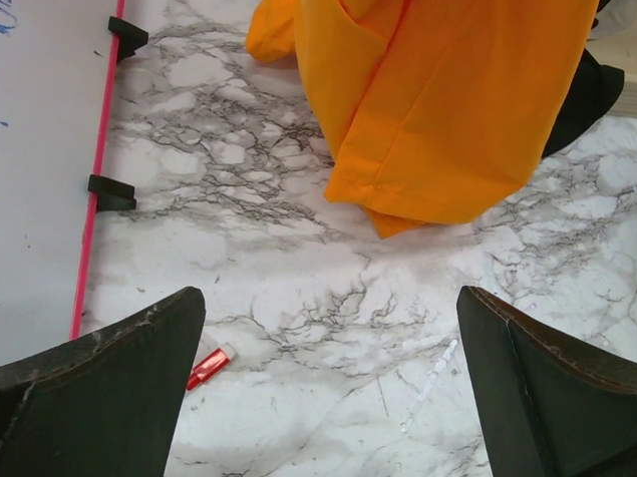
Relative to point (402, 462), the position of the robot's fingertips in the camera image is higher.
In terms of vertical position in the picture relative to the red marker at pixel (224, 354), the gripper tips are further up.
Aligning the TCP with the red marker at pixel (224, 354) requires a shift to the left.
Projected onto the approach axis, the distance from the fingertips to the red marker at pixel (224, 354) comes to 5.7 cm.
